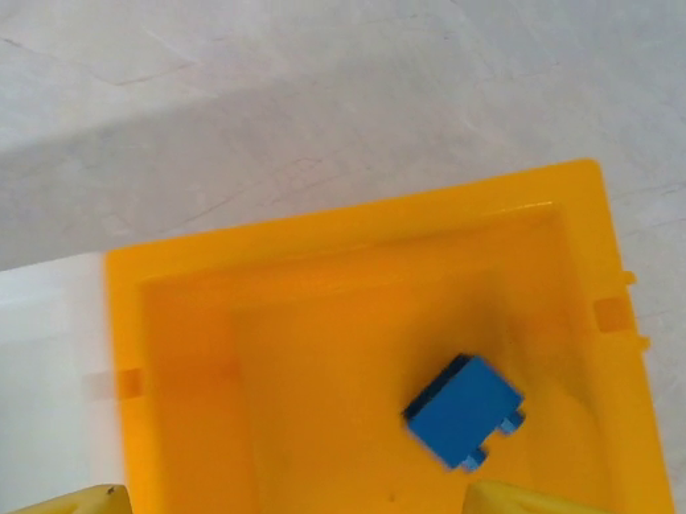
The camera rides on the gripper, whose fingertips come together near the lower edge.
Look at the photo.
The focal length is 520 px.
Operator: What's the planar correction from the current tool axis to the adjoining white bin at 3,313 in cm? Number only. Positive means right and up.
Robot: (-8.8, 0.4)
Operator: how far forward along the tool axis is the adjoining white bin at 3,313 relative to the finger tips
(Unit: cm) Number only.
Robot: 7.2
